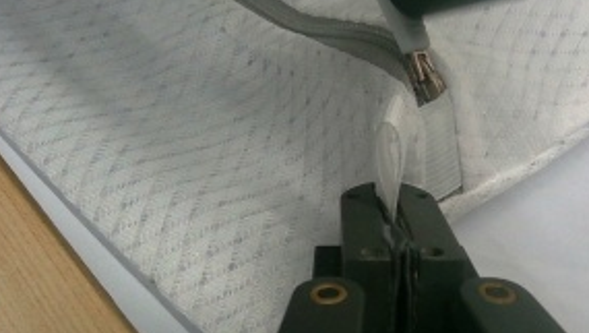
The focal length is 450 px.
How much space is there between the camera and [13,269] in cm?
14.6

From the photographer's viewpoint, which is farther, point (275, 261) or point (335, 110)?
point (335, 110)

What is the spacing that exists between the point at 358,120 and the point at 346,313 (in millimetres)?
78

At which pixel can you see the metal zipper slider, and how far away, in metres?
(424, 73), 0.140 metres

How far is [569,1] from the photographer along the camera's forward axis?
0.519 feet

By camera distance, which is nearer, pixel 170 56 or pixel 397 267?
pixel 397 267

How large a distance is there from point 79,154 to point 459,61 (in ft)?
0.41

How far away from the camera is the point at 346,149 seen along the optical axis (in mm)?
127

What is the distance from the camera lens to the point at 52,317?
0.457 feet

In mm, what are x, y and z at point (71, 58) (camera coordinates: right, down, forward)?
(-75, -36, 164)

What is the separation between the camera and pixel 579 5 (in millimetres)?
157

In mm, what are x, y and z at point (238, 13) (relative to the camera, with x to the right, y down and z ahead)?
(-19, -55, 168)

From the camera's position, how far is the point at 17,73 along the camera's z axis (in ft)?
0.53

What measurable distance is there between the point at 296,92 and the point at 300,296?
86 mm

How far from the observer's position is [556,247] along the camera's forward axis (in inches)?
4.84

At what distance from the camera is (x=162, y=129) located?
0.476ft

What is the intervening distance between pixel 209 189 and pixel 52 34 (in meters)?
0.09

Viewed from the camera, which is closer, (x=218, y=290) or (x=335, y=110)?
(x=218, y=290)
